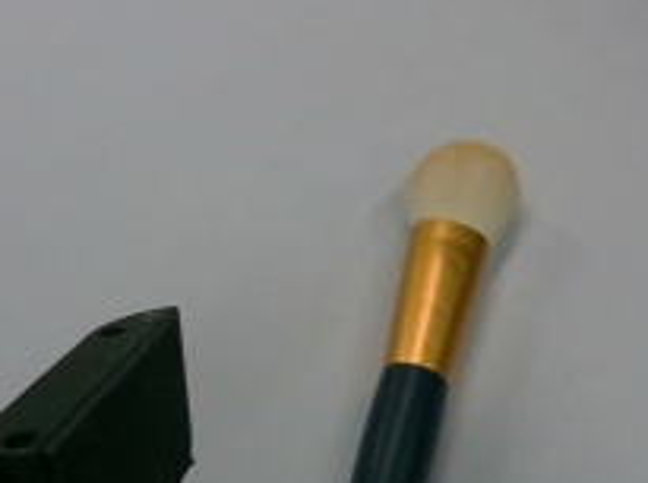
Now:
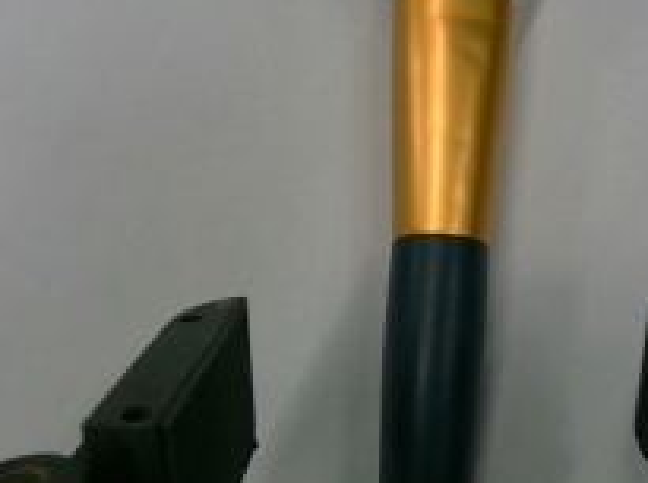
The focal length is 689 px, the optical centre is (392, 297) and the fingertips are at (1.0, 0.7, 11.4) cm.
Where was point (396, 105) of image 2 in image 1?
[400, 288]
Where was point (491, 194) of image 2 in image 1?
[456, 354]
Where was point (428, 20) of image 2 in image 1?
[431, 241]
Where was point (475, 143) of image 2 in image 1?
[451, 316]
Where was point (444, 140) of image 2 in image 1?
[430, 308]
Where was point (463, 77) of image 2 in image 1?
[449, 275]
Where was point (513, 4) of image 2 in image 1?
[489, 247]
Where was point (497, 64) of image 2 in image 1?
[473, 274]
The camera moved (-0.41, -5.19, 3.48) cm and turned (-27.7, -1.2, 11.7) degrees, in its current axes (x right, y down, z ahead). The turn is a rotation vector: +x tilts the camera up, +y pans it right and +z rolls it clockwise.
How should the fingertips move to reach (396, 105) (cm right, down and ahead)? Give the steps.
In image 1: (400, 288)
Lens distortion: small
Corrected for the turn = (400, 288) rotated by (27.7, 1.2, -11.7) degrees = (377, -77)
Parallax in y = -77 - 105 = -182 px
Pixels from centre = -77 - 297 = -374 px
Depth = (focal length × move down - pixels from centre × move ahead) / parallax = (689 × (-5.19) - (-374) × 3.48) / (-182) = (-3575.91 - (-1301.52)) / (-182) = -2274.39 / (-182) = 12.5 cm
Right of the camera = (x - centre x) × depth / focal length = (396 - 392) × 12.5 / 689 = 0.1 cm
Down from the camera = (y - centre y) × depth / focal length = (105 - 297) × 12.5 / 689 = -3.5 cm
From the fingertips = (right, down, depth) - fingertips = (0.1, -3.5, 12.5) - (1.0, 0.7, 11.4) = (-0.9, -4.2, 1.1) cm
Between the fingers? no
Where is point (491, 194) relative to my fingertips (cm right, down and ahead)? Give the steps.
In image 1: (456, 354)
Lens distortion: small
Corrected for the turn = (456, 354) rotated by (27.7, 1.2, -11.7) degrees = (452, -11)
Parallax in y = -11 - 194 = -205 px
Pixels from centre = -11 - 297 = -308 px
Depth = (focal length × move down - pixels from centre × move ahead) / parallax = (689 × (-5.19) - (-308) × 3.48) / (-205) = (-3575.91 - (-1071.84)) / (-205) = -2504.07 / (-205) = 12.2 cm
Right of the camera = (x - centre x) × depth / focal length = (491 - 392) × 12.2 / 689 = 1.8 cm
Down from the camera = (y - centre y) × depth / focal length = (194 - 297) × 12.2 / 689 = -1.8 cm
From the fingertips = (right, down, depth) - fingertips = (1.8, -1.8, 12.2) - (1.0, 0.7, 11.4) = (0.8, -2.5, 0.8) cm
Between the fingers? no
